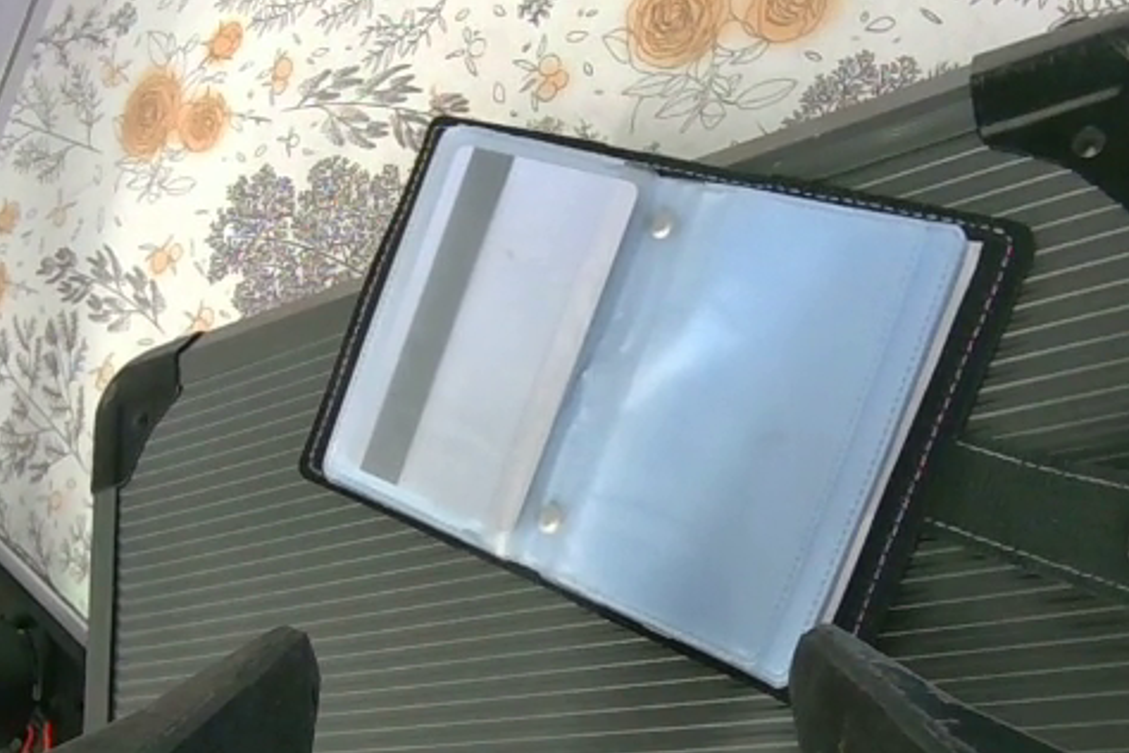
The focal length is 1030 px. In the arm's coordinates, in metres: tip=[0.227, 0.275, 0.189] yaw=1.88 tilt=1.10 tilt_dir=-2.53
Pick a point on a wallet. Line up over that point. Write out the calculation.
Wallet: pixel (670, 344)
Where the gripper would land: (734, 651)
Error right in the picture ~ -0.012 m
Error up in the picture ~ 0.067 m
Picture right, in the arm's axes = (cos(yaw), sin(yaw)) = (cos(1.88), sin(1.88)) = (-0.304, 0.953)
Picture up, in the arm's axes = (-sin(yaw), cos(yaw)) = (-0.953, -0.304)
Move = error right * picture right + error up * picture up = -0.012 * (-0.304, 0.953) + 0.067 * (-0.953, -0.304) = (-0.060, -0.032) m
Goal = tip + move = (0.227, 0.275) + (-0.060, -0.032) = (0.167, 0.243) m
Distance to move = sqrt((-0.060)**2 + (-0.032)**2) = 0.068 m
Lined up before moving (within 0.02 m)? 0.068 >= 0.02, so no
